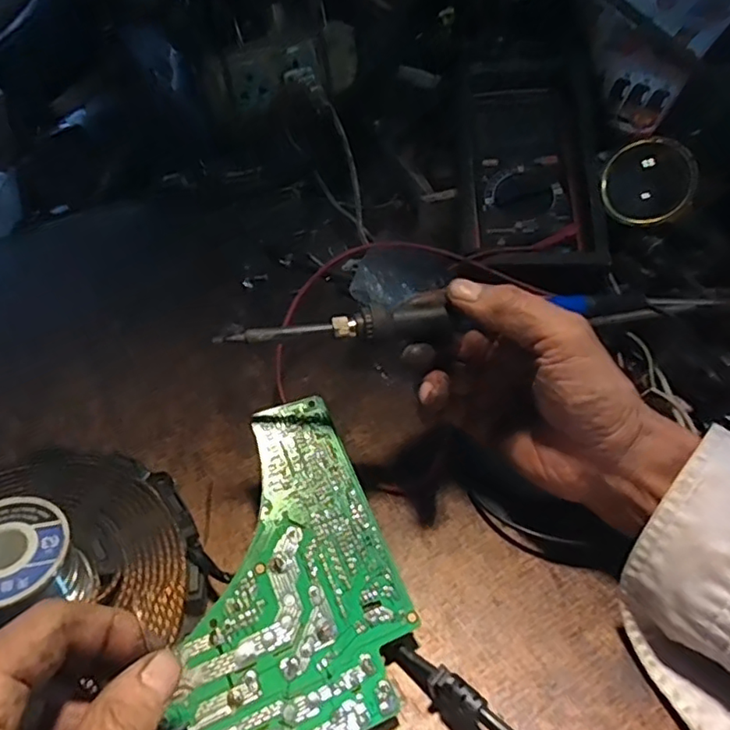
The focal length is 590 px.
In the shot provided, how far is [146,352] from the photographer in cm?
43.9

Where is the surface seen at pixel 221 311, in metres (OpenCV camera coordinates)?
(-0.115, -0.043, 0.472)

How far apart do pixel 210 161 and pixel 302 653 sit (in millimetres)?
499

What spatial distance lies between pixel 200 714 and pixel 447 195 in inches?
16.74

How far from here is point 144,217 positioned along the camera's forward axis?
1.934ft

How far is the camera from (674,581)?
0.265 m

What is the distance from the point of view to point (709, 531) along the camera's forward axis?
25.8cm

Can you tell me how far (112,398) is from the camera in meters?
0.412

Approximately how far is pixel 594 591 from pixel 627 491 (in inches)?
2.61

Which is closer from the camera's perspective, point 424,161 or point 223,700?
point 223,700

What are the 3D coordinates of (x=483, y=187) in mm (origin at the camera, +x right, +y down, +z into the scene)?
(98, -146, 483)

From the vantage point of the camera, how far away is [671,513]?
10.51 inches

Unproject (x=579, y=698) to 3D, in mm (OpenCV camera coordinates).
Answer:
(102, 159, 280)

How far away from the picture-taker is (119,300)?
0.486 meters

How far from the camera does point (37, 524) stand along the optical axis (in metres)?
0.269

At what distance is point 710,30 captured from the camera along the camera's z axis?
586mm

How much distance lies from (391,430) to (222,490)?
114 mm

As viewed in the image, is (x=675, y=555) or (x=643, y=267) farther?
(x=643, y=267)

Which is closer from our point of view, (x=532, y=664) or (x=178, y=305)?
(x=532, y=664)

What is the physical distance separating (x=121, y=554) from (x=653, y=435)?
0.277 meters

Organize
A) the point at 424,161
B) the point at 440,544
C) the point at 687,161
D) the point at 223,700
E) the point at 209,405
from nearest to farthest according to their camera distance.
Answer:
the point at 223,700
the point at 440,544
the point at 209,405
the point at 687,161
the point at 424,161

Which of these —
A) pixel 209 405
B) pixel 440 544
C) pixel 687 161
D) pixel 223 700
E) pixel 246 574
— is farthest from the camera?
pixel 687 161

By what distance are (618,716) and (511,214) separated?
0.347 metres
